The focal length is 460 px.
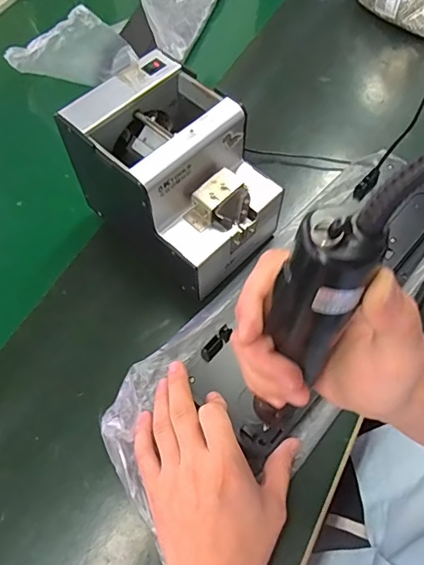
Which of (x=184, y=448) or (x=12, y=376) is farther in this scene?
(x=12, y=376)

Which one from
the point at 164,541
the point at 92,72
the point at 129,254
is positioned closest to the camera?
the point at 164,541

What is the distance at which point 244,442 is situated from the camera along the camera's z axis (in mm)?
403

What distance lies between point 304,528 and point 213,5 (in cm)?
71.7

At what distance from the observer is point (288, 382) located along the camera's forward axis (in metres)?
0.259

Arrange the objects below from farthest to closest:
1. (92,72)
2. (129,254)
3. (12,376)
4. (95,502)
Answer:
(92,72) → (129,254) → (12,376) → (95,502)

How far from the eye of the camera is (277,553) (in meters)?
0.373

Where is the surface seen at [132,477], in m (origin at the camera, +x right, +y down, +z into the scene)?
(-0.067, 0.166, 0.393)

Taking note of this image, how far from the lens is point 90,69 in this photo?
613 millimetres

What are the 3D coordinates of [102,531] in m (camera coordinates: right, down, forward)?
(-0.092, 0.210, 0.388)

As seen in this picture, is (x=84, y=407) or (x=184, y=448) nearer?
(x=184, y=448)

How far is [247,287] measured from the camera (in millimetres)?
254

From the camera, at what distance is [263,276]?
25.3 cm

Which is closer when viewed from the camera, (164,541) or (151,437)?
(164,541)

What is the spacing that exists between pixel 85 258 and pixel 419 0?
1.964ft

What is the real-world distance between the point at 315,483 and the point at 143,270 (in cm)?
27.5

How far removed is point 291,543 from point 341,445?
0.092 m

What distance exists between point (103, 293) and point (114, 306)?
0.019 metres

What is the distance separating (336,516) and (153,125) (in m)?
0.469

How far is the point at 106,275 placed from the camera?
0.508 metres

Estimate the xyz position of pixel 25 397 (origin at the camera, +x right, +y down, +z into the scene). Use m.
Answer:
(-0.178, 0.110, 0.440)

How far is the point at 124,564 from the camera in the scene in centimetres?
37.6

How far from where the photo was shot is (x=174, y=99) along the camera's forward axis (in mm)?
470
